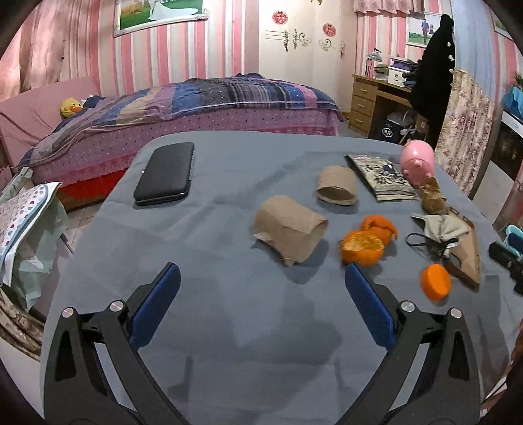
the cardboard tube - width: 6.5 cm
distance from camera to the table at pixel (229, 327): 12.9 cm
